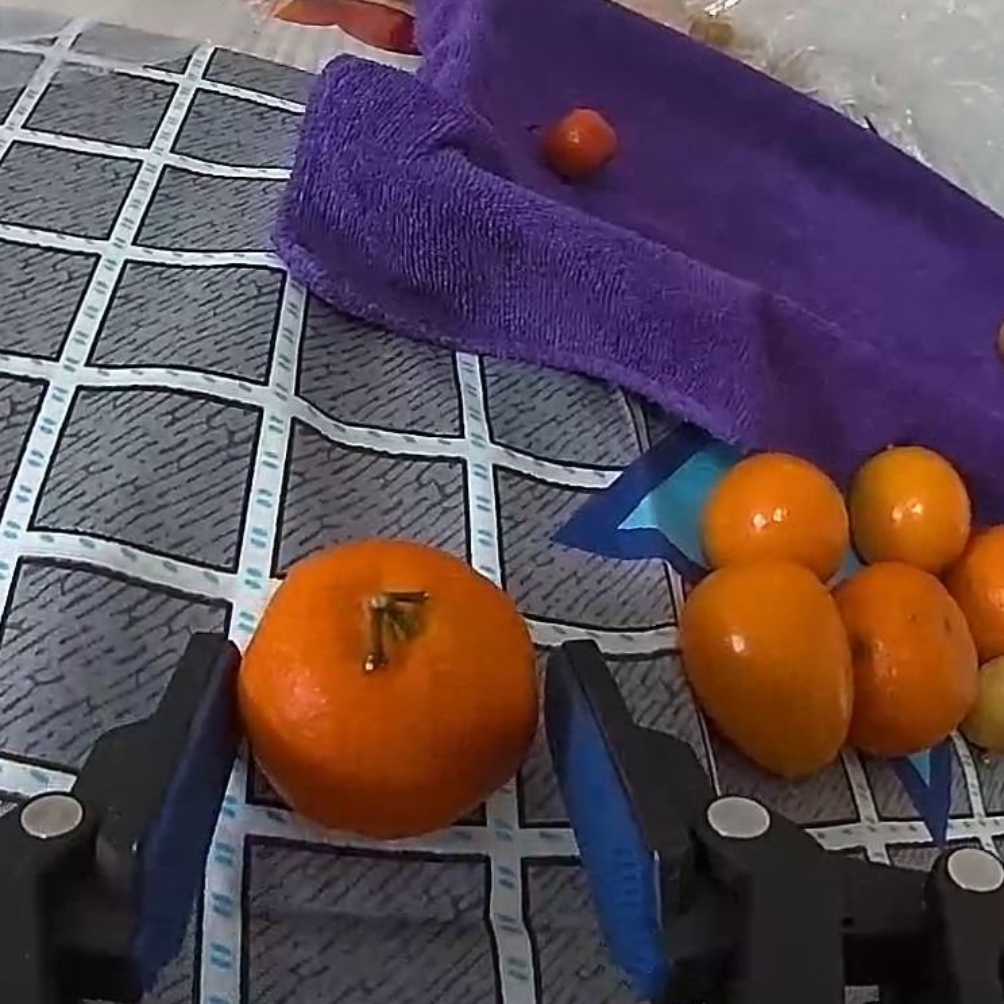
[INFO] farther from lens, the large orange at 389,665 or the purple towel at 786,263: the purple towel
[INFO] the large orange at 389,665 - width: 4cm
